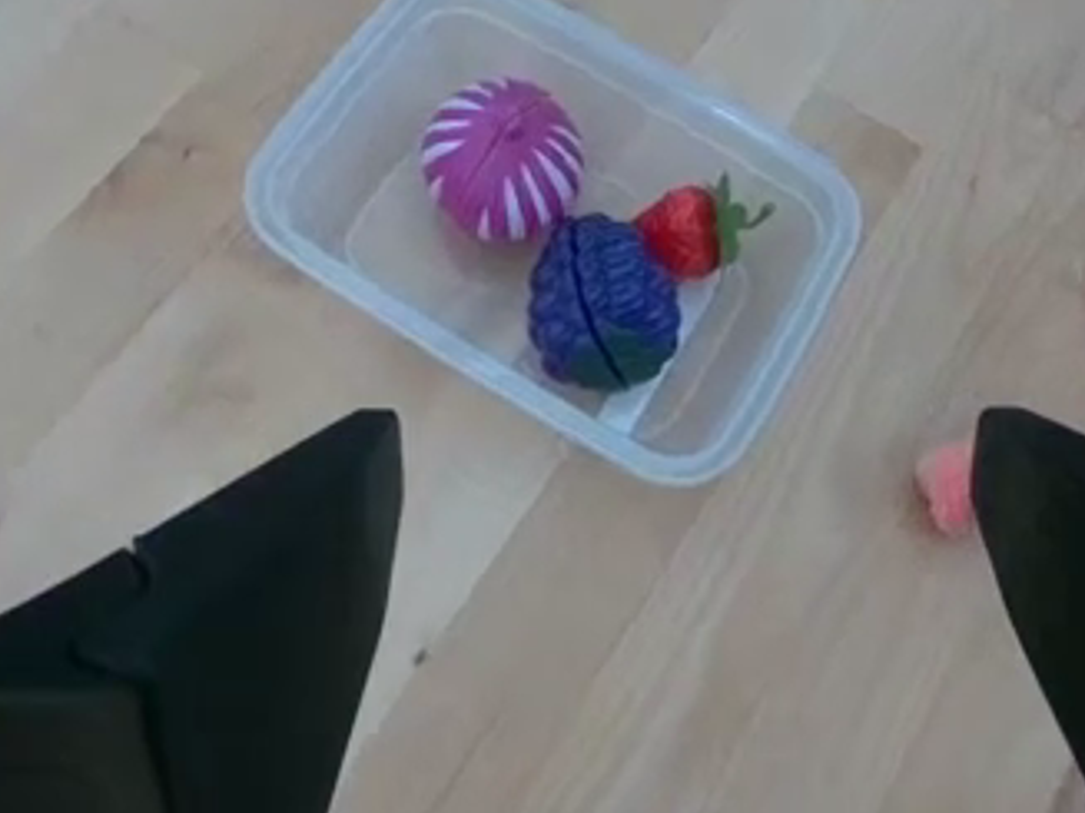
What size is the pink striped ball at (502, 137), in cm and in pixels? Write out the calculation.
Real size ≈ 5.5 cm
Endpoints: (502, 81), (502, 240)
Size in the image = 240 - 81 = 159 px
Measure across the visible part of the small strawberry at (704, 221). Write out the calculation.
Real size ≈ 3.0 cm
Endpoints: (674, 191), (737, 254)
Size in the image = √((737 - 674)² + (254 - 191)²) = 89 px
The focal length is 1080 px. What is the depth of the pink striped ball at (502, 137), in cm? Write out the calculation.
Distance = focal length · real size / size in the image = 1080 · 5.5 / 159 = 37.4 cm
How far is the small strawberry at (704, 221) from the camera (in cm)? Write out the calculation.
Distance = focal length · real size / size in the image = 1080 · 3.0 / 89 = 36.4 cm
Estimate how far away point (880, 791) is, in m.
0.330
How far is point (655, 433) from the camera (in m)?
0.364
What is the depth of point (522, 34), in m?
0.366
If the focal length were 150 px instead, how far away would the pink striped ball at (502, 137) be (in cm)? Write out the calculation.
Distance = focal length · real size / size in the image = 150 · 5.5 / 159 = 5.2 cm
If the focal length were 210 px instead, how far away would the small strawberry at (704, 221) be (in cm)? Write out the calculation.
Distance = focal length · real size / size in the image = 210 · 3.0 / 89 = 7.1 cm
